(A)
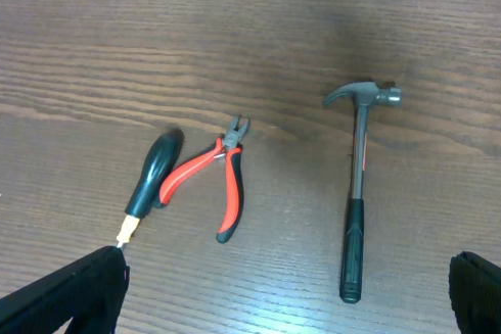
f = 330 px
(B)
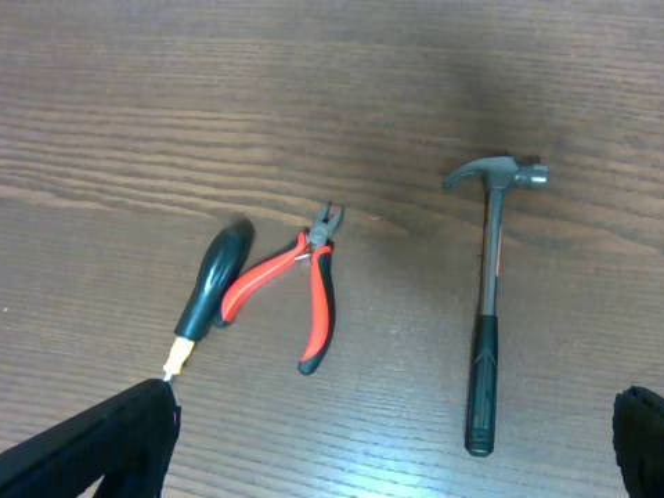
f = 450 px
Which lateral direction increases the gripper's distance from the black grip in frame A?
Left
